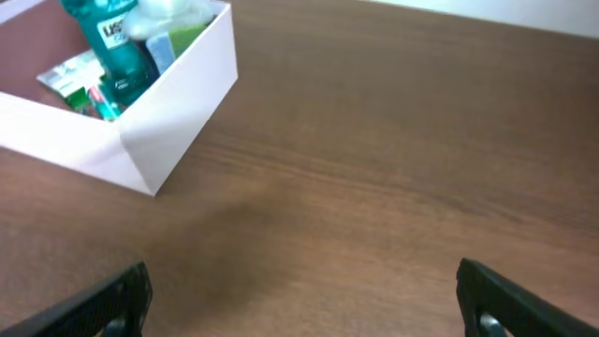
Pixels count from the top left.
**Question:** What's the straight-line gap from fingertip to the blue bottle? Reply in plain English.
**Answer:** The blue bottle is 11.7 inches away.

